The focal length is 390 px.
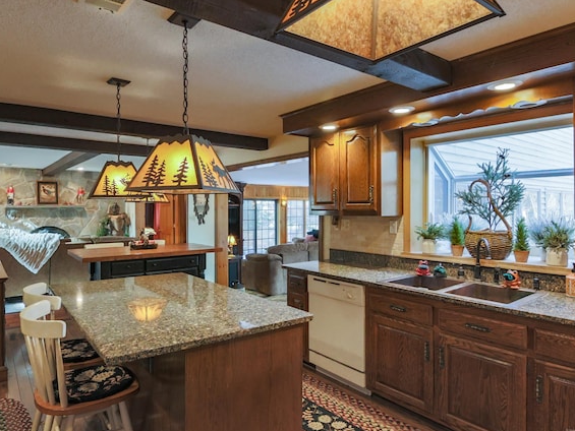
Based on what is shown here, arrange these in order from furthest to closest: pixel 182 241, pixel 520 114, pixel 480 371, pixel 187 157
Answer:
pixel 182 241 → pixel 520 114 → pixel 480 371 → pixel 187 157

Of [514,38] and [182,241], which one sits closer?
[514,38]

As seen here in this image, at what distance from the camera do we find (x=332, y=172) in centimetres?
356

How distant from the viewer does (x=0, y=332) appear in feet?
10.7

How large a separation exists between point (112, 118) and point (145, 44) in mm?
1985

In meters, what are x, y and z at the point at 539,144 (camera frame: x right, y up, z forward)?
(1.82, 0.51, 2.89)

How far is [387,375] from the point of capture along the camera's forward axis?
281 centimetres

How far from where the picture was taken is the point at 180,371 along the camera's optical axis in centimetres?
165

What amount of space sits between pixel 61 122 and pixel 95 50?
1.68 metres

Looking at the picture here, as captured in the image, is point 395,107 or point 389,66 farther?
point 395,107

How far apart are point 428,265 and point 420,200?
614 millimetres

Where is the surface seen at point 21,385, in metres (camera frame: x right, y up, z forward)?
(-2.16, -1.39, 3.14)

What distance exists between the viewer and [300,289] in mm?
3539

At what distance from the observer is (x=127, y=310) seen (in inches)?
81.0

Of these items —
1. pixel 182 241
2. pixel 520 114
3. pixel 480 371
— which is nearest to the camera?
pixel 480 371

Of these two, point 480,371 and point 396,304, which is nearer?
point 480,371

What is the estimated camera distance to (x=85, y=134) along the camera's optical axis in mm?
4814

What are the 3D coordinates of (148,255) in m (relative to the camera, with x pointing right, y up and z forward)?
(-1.59, -0.46, 4.43)

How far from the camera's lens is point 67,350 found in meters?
2.21

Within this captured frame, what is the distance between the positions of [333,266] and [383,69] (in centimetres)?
196

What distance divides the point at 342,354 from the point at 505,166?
6.25 feet

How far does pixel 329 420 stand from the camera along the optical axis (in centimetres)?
266

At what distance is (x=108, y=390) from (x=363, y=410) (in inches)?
70.7
